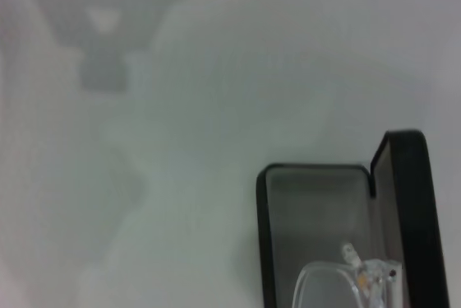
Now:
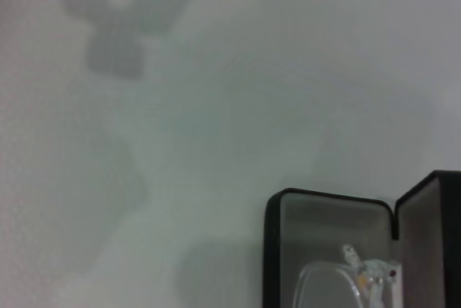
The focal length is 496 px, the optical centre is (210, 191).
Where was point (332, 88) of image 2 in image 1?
[304, 70]
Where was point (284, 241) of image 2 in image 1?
[274, 212]
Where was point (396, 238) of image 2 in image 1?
[374, 196]
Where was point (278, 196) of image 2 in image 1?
[264, 172]
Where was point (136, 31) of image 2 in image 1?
[120, 49]
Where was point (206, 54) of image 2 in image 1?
[185, 58]
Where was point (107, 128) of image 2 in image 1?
[106, 136]
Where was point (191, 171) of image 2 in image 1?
[184, 163]
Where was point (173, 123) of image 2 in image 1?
[163, 123]
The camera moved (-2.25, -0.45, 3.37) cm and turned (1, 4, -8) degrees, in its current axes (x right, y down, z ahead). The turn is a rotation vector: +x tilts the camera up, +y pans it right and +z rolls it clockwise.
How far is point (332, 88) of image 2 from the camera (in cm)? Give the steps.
In image 1: (304, 70)
Lens distortion: small
Corrected for the turn = (304, 70) rotated by (-1, -4, 8) degrees = (283, 92)
Disparity in x = 283 - 332 = -49 px
Pixels from centre = 283 - 210 = 73 px
Depth = (focal length × move right - pixels from centre × move ahead) / disparity = (496 × (-2.25) - 73 × 3.37) / (-49) = (-1116 - 246.01) / (-49) = -1362.01 / (-49) = 27.8 cm
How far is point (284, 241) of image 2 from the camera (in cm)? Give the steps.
In image 1: (274, 212)
Lens distortion: small
Corrected for the turn = (274, 212) rotated by (-1, -4, 8) degrees = (235, 227)
Disparity in x = 235 - 284 = -49 px
Pixels from centre = 235 - 210 = 25 px
Depth = (focal length × move right - pixels from centre × move ahead) / disparity = (496 × (-2.25) - 25 × 3.37) / (-49) = (-1116 - 84.25) / (-49) = -1200.25 / (-49) = 24.5 cm
